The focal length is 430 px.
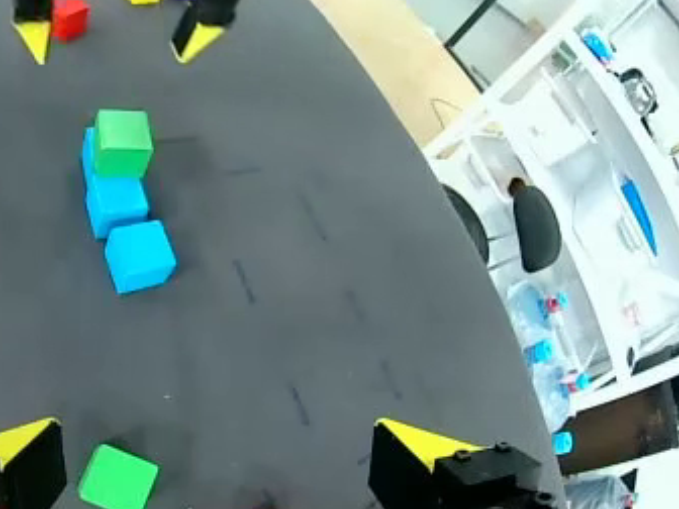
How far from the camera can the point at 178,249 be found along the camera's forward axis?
0.858 feet

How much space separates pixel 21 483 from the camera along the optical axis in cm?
6.0

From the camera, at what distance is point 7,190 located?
204 millimetres

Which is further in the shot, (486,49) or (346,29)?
(486,49)

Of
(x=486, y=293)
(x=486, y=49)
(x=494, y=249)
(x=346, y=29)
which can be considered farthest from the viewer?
(x=486, y=49)

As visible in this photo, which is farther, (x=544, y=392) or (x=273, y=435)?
(x=544, y=392)

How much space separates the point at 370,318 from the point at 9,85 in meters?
0.34

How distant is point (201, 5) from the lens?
211 millimetres

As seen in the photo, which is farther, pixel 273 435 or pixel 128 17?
pixel 128 17

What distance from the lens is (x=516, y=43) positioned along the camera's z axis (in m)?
2.79

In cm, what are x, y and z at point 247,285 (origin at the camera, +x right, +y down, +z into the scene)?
(-6.1, 2.1, 28.0)

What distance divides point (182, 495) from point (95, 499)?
2.33 inches

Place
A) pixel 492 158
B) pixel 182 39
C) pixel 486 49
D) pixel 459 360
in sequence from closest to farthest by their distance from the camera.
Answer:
pixel 182 39 → pixel 459 360 → pixel 492 158 → pixel 486 49

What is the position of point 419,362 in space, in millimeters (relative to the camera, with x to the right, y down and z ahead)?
(69, 88, 345)

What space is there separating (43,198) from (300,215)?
0.630 ft

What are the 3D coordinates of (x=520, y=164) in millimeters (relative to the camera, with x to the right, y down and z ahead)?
(786, -378, 1682)

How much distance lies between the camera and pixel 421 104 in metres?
2.33

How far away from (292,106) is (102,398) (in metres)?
0.32

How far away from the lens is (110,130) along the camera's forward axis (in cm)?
20.3

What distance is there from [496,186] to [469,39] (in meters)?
2.20

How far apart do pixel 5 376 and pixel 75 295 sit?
0.208ft

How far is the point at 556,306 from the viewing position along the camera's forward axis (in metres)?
1.26

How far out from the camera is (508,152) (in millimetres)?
1691
